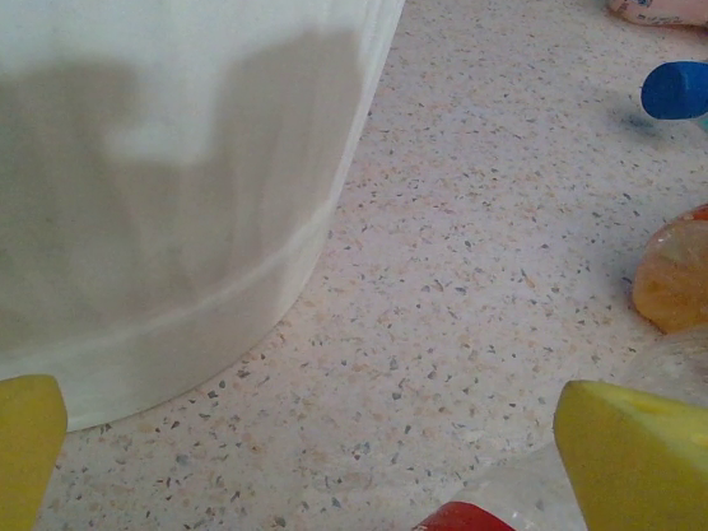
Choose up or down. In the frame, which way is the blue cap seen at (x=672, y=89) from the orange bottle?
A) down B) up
B
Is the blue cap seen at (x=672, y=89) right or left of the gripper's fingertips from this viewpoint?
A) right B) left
A
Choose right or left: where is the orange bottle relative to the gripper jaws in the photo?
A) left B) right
B
